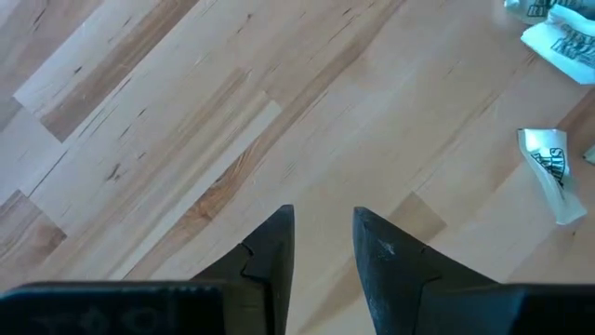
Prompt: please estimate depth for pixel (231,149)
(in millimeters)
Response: Roughly 191 mm from the viewpoint.

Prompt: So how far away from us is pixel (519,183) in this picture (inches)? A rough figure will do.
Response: About 8 in.

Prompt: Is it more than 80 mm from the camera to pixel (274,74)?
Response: Yes.

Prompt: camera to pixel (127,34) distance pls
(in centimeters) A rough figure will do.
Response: Maybe 19 cm.

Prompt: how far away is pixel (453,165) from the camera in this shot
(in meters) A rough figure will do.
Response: 0.19 m, roughly.

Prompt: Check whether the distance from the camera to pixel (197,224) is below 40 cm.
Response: Yes.

